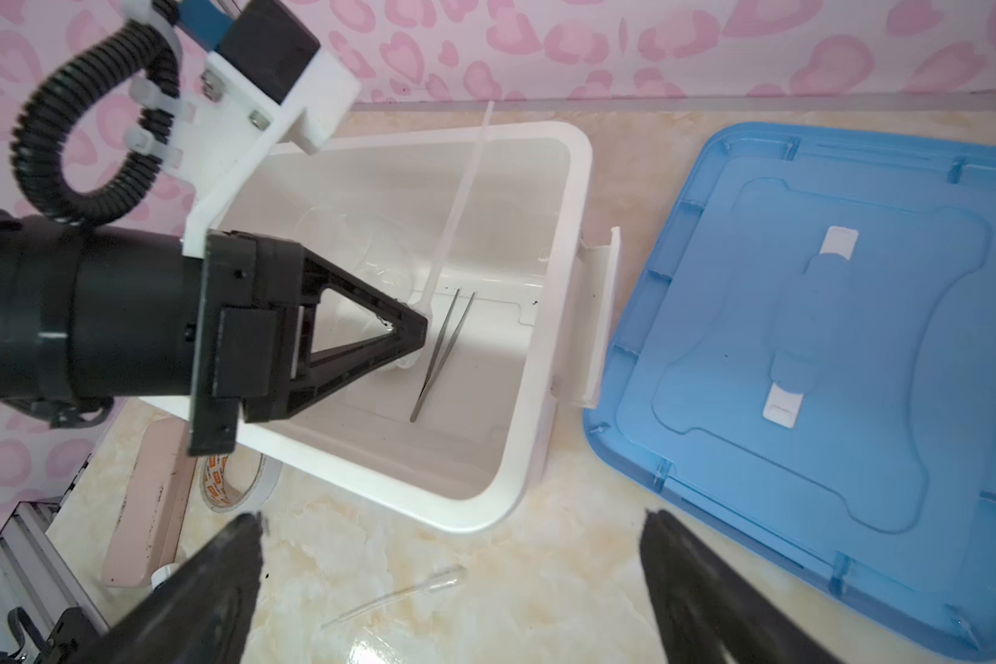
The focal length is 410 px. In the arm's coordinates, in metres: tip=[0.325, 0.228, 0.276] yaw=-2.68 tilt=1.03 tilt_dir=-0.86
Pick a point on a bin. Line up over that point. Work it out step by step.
Bin: pixel (500, 495)
Going straight down, the gripper lands at: (578, 543)
Offset right in the image ~ -0.013 m
Offset up in the image ~ 0.017 m
Image right, in the arm's axes = (cos(yaw), sin(yaw)) = (cos(-2.68), sin(-2.68)) = (-0.895, -0.445)
Image up, in the arm's axes = (-sin(yaw), cos(yaw)) = (0.445, -0.895)
Move = offset right * image right + offset up * image up = -0.013 * (-0.895, -0.445) + 0.017 * (0.445, -0.895) = (0.019, -0.009) m
Goal = tip + move = (0.325, 0.228) + (0.019, -0.009) = (0.344, 0.219) m
Length of the move = sqrt(0.019**2 + (-0.009)**2) = 0.021 m
Lined up already (within 0.02 m)? 0.021 >= 0.02, so no
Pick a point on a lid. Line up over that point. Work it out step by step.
Lid: pixel (813, 379)
Going straight down, the gripper lands at: (578, 543)
Offset right in the image ~ 0.182 m
Offset up in the image ~ 0.095 m
Image right, in the arm's axes = (cos(yaw), sin(yaw)) = (cos(-2.68), sin(-2.68)) = (-0.895, -0.445)
Image up, in the arm's axes = (-sin(yaw), cos(yaw)) = (0.445, -0.895)
Move = offset right * image right + offset up * image up = 0.182 * (-0.895, -0.445) + 0.095 * (0.445, -0.895) = (-0.121, -0.166) m
Goal = tip + move = (0.325, 0.228) + (-0.121, -0.166) = (0.204, 0.062) m
Length of the move = sqrt((-0.121)**2 + (-0.166)**2) = 0.205 m
Lined up already (within 0.02 m)? 0.205 >= 0.02, so no
